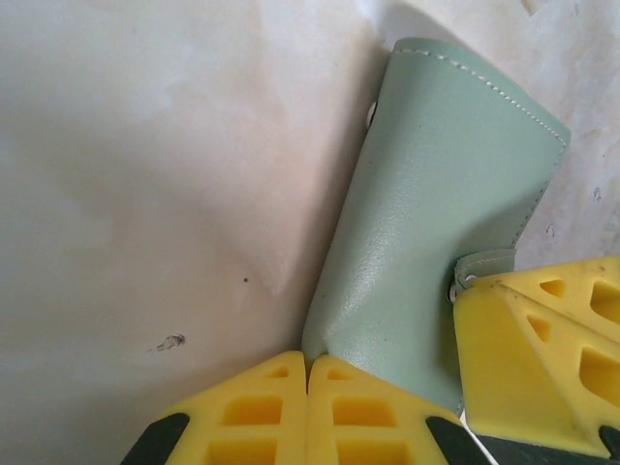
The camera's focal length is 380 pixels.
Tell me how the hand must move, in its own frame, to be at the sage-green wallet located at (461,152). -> 3.5 cm right, 5.1 cm up and 1.7 cm forward
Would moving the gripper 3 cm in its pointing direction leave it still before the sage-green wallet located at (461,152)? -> nope
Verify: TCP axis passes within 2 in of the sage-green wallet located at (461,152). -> nope
